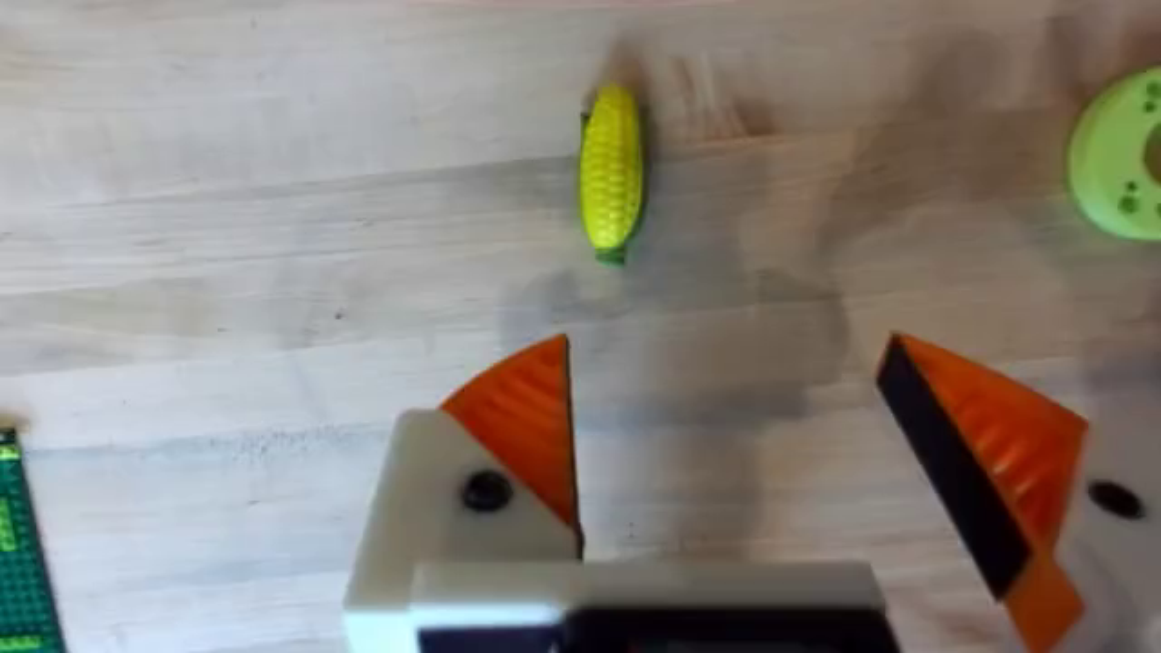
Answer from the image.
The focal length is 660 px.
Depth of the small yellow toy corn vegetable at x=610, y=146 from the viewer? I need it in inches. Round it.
about 13 in
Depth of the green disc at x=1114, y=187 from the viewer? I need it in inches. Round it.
about 13 in
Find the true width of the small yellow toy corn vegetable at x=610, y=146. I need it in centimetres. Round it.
about 3 cm
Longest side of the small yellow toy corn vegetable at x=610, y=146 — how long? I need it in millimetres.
about 89 mm
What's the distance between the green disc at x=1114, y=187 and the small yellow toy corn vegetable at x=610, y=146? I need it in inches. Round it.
about 10 in
